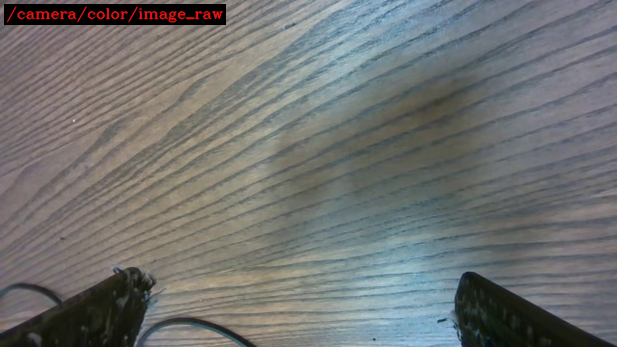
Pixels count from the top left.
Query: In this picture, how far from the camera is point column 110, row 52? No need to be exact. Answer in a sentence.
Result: It's roughly 7 inches from the lens.
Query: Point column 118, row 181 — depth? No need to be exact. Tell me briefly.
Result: Approximately 9 inches.
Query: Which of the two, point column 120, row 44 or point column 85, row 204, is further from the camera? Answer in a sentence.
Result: That's point column 85, row 204.
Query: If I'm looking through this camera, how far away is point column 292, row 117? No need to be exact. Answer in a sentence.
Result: That's 7 inches.
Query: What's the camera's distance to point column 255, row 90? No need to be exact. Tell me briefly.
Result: About 7 inches from the camera.
